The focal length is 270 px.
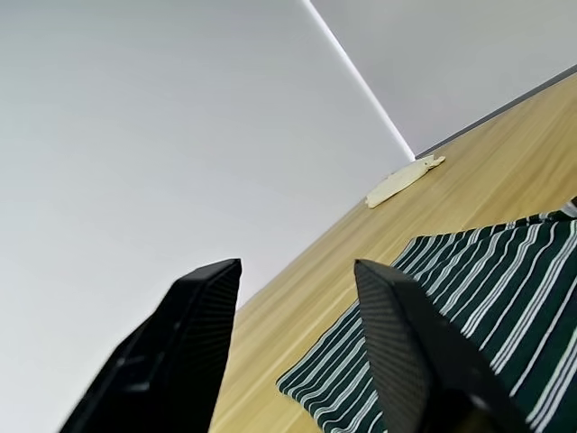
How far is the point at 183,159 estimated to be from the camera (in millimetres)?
717

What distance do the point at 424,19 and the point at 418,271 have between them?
775 millimetres

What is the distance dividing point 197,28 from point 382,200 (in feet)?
2.345

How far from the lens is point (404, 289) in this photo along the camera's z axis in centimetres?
7.1

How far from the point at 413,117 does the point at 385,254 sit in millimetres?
706

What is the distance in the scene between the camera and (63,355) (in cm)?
57.2

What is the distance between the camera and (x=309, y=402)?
0.919 ft

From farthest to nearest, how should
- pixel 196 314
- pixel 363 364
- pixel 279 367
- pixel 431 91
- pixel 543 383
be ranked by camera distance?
pixel 431 91, pixel 279 367, pixel 363 364, pixel 543 383, pixel 196 314

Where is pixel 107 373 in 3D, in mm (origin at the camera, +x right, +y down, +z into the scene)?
(-35, 26, 51)

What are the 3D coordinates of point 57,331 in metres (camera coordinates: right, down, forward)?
(-0.497, 0.202, 0.572)

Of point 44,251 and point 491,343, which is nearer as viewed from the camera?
point 491,343

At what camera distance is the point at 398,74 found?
2.928 feet

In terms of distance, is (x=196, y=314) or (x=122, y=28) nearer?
(x=196, y=314)

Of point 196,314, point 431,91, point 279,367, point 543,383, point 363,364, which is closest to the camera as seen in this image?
point 196,314

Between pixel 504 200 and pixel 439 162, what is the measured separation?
0.402 meters

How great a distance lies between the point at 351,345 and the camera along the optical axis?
315 millimetres

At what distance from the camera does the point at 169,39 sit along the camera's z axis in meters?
0.741

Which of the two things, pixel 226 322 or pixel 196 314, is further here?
pixel 226 322

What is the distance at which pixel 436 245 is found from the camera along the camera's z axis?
0.366m

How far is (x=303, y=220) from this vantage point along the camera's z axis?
0.830 meters

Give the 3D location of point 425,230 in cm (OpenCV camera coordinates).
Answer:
(21.1, -0.8, 43.4)

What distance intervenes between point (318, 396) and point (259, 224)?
0.548 m
